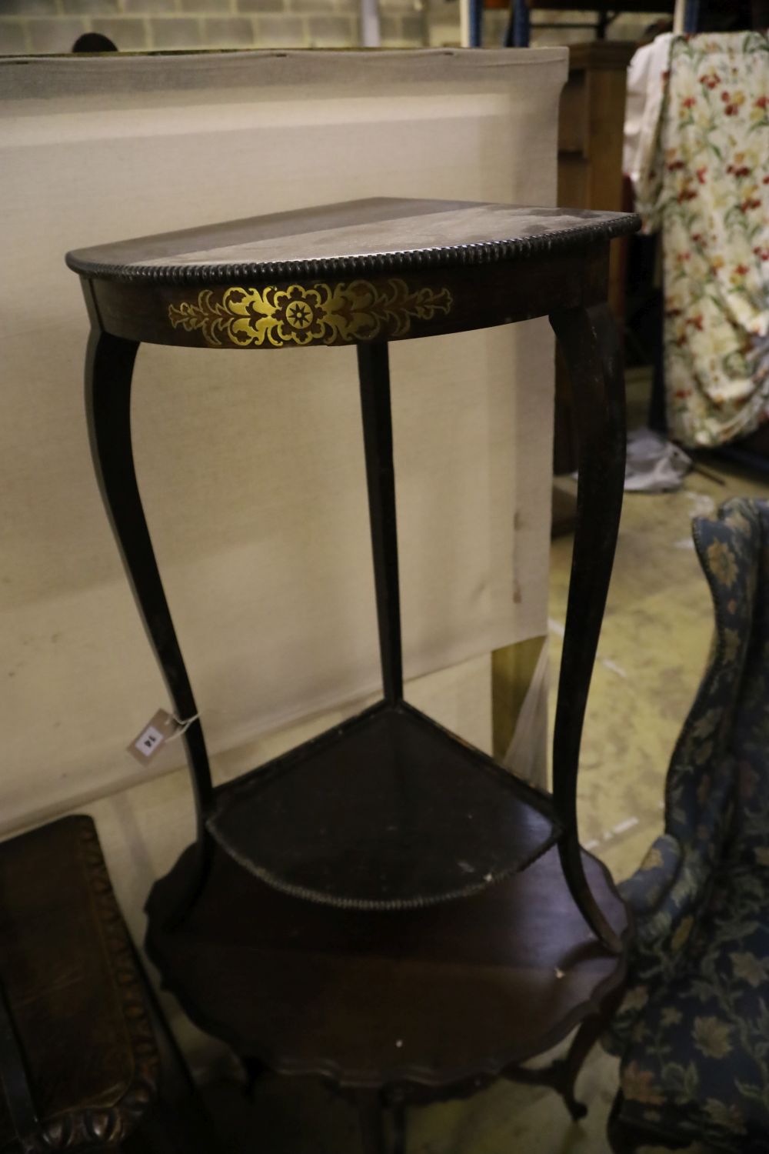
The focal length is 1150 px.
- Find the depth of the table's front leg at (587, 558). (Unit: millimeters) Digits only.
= 1169
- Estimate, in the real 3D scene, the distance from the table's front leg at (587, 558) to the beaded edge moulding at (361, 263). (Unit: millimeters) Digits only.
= 403
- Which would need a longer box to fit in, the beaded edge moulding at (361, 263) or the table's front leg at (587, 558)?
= table's front leg
